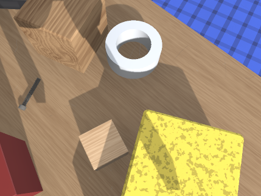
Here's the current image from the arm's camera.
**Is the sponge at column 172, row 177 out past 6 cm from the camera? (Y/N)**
Y

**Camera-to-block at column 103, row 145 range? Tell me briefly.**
Maybe 16.3 cm.

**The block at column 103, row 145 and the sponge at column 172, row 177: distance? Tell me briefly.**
roughly 5.6 cm

